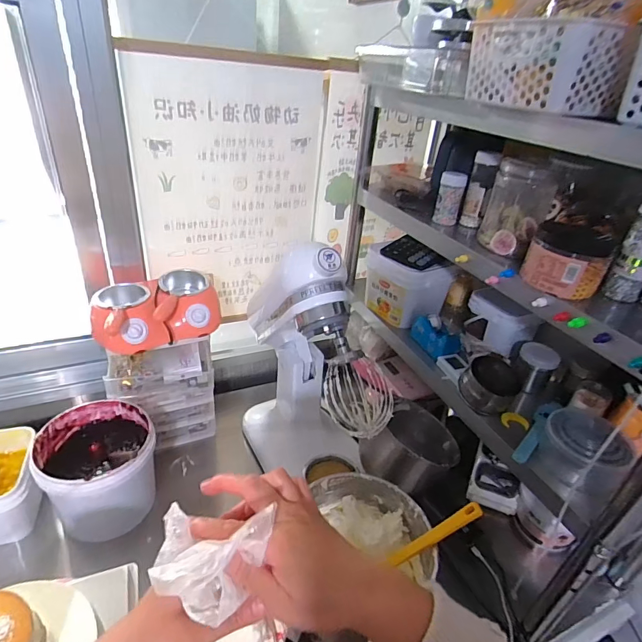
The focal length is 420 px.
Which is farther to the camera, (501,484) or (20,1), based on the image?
(501,484)

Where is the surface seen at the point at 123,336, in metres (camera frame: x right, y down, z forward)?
(-0.355, 0.028, 0.751)

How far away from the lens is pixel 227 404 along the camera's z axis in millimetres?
1170

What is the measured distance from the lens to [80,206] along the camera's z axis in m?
0.831

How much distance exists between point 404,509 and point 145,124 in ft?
2.743

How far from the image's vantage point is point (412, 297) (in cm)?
87.5

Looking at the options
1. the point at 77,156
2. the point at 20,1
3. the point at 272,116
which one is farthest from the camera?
the point at 272,116

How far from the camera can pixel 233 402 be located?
3.859 ft

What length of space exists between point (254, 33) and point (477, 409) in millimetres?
2049

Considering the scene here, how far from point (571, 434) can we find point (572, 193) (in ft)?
1.258

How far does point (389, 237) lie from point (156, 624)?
963 mm

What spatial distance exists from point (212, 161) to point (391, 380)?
0.649m

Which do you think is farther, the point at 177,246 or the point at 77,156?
the point at 177,246

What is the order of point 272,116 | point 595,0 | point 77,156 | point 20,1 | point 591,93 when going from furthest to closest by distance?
point 272,116 > point 77,156 > point 20,1 > point 591,93 > point 595,0

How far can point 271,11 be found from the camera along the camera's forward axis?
74.86 inches

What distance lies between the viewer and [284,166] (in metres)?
0.936

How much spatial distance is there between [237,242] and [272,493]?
0.718 meters

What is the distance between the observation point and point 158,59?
755mm

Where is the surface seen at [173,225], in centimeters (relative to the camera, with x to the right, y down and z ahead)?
(-31.8, -20.6, 90.0)

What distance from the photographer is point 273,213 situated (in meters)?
0.980

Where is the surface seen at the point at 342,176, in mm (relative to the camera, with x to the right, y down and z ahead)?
(51, -350, 1007)

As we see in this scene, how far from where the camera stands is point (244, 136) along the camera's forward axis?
87.3cm

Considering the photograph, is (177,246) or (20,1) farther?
(177,246)
